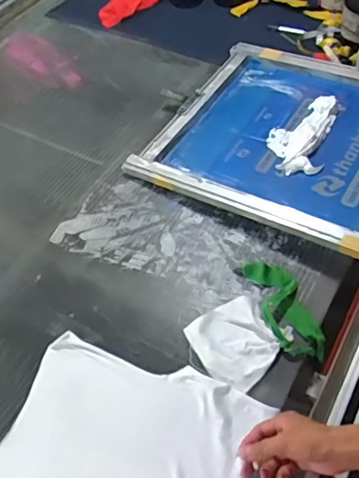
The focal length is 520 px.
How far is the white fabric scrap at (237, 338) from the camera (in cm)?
82.9
